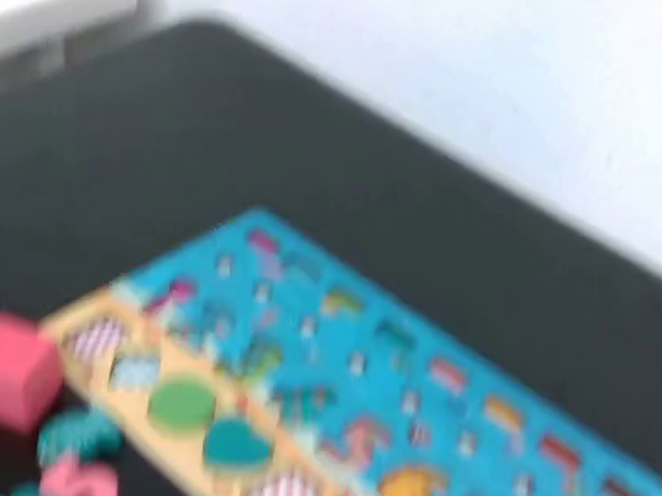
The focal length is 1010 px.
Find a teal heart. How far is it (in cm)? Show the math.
Position in the image: (235, 444)
Opposite edges: (205, 444), (270, 444)
Apparent span = 270 − 205 = 65 px
Real span ≈ 3.4 cm
Distance = focal length × real span / apparent span = 1010 × 3.4 / 65 = 52.8 cm
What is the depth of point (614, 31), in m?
0.607
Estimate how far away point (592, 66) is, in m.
0.628
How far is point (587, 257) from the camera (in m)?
0.657
